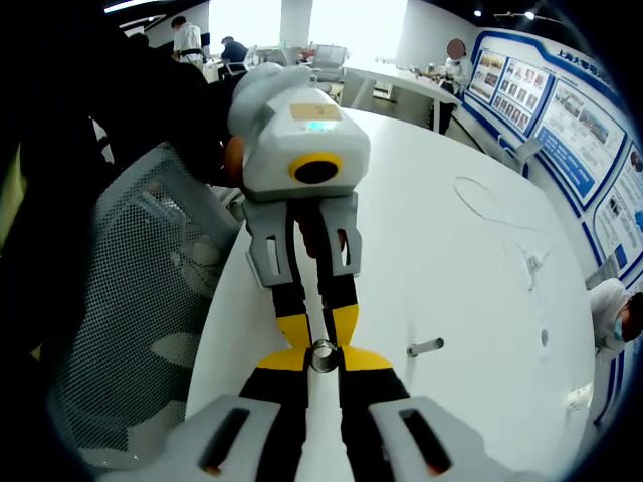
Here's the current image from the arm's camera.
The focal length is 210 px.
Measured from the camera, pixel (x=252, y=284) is 9.8 inches away.
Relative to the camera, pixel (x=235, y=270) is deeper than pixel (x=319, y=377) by 2.3 inches.
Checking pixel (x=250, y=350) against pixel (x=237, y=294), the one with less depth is pixel (x=250, y=350).
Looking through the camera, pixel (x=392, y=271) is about 11.0 inches away.
